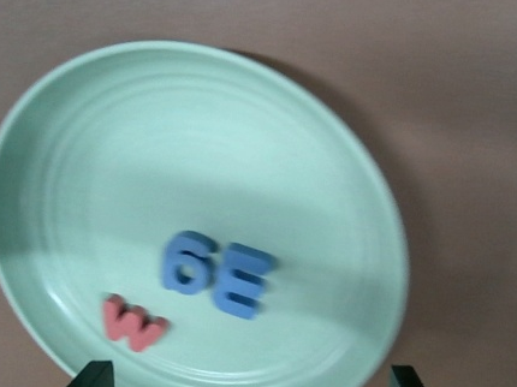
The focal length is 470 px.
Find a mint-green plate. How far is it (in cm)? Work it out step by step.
Position in the image: (142, 143)
Edges: (8, 116), (383, 358)
Apparent size = sqrt((383 - 8)**2 + (358 - 116)**2) = 446 px
Real size ~ 19.4 cm
Distance = focal length * real size / apparent size = 470 * 19.4 / 446 = 20.4 cm
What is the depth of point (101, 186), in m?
0.231
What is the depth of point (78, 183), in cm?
23.1
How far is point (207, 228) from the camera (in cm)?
22.9
